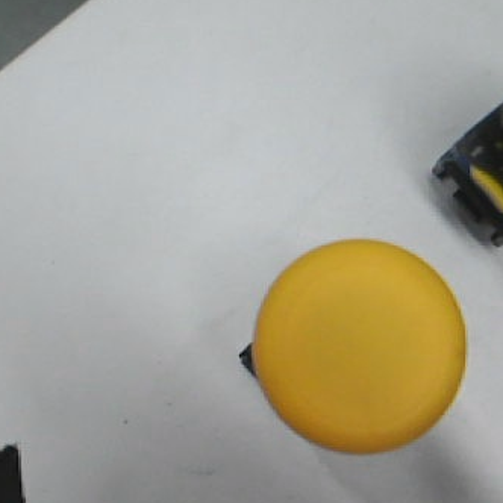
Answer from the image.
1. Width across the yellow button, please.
0.037 meters.
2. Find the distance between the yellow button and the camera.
0.131 meters.
